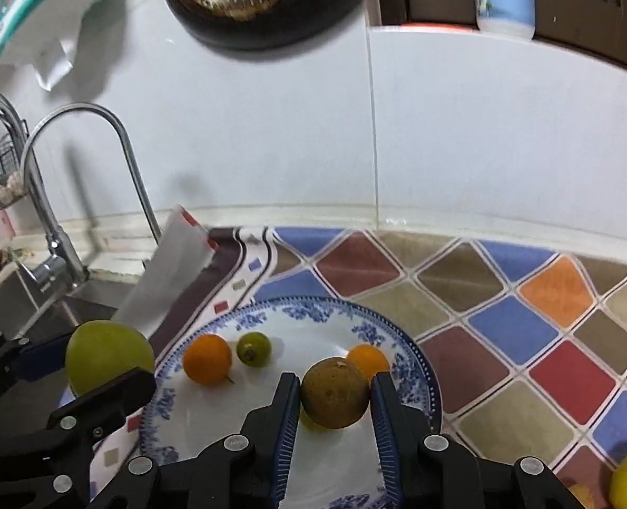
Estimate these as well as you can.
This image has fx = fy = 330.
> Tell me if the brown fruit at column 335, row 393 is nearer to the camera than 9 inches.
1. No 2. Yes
2
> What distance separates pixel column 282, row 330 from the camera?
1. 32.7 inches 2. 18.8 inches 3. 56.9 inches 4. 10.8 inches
4
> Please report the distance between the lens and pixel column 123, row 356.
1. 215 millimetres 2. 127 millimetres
2
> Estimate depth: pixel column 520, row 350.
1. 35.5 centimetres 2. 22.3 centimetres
2
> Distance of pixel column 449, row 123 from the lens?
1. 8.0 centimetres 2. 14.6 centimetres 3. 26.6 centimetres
3
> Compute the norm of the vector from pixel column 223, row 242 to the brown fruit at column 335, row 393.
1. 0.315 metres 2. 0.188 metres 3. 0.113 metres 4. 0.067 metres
1
